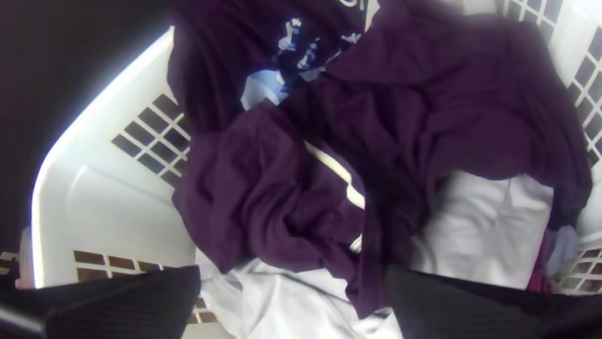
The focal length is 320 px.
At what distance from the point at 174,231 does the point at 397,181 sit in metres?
0.273

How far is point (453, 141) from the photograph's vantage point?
26.3cm

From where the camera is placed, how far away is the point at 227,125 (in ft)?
1.017

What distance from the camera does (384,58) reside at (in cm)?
28.3

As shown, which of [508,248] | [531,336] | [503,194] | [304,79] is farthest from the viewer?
[304,79]

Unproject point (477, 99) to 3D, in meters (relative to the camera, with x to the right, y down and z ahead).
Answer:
(0.166, -0.069, 0.261)

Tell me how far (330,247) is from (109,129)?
23.9 cm

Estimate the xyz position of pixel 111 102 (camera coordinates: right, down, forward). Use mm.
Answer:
(-178, -66, 259)

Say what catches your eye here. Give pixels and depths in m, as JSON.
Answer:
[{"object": "purple garment", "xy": [480, 105], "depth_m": 0.258}, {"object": "white basket", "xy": [102, 207], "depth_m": 0.299}]

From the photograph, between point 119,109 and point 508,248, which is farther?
point 119,109

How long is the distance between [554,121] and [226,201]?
1.067ft

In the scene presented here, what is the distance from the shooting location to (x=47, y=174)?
25.1cm

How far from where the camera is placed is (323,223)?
26.9 cm

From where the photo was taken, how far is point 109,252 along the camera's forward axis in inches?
11.12

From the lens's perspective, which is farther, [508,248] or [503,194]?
[503,194]

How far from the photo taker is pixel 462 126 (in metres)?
0.264

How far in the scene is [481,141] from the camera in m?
0.253

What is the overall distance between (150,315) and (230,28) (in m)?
0.252
